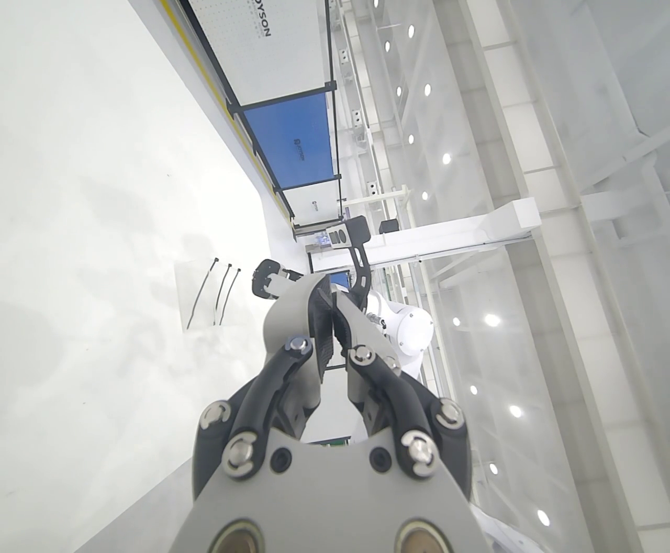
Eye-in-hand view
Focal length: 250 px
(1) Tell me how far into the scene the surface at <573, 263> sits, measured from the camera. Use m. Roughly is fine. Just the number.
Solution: 2.43
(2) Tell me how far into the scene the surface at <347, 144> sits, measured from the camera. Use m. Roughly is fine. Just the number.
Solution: 4.51
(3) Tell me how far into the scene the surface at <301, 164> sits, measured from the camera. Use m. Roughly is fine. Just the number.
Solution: 2.93
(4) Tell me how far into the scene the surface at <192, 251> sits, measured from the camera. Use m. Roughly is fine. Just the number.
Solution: 0.37
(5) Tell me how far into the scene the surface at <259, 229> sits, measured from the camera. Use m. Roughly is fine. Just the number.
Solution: 0.69
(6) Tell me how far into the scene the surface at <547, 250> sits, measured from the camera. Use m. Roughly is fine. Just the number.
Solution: 2.49
